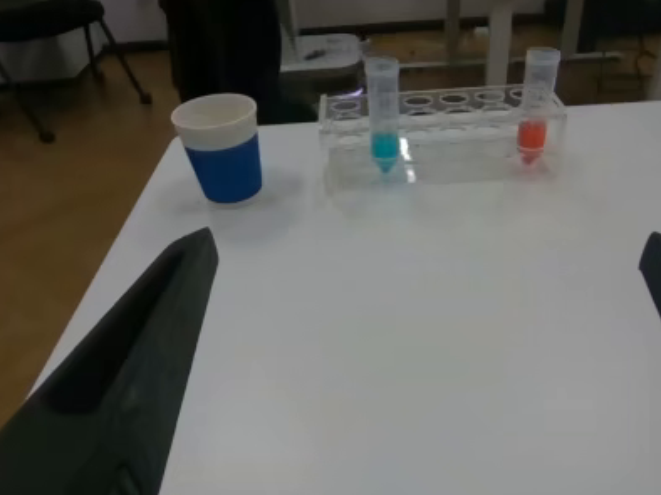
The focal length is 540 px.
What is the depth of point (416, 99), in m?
0.56
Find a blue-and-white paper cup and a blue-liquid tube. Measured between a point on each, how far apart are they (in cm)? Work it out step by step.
Blue-and-white paper cup: pixel (225, 177), depth ≈ 51.0 cm
Blue-liquid tube: pixel (383, 67), depth ≈ 49.2 cm
Difference in the image plane ≈ 17.7 cm
Depth difference = 51.0 - 49.2 = 1.8 cm
Distance = √(difference in the image plane² + depth difference²) = √(17.7² + 1.8²) = 17.8 cm
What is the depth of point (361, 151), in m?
0.55
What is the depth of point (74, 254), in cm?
170.6
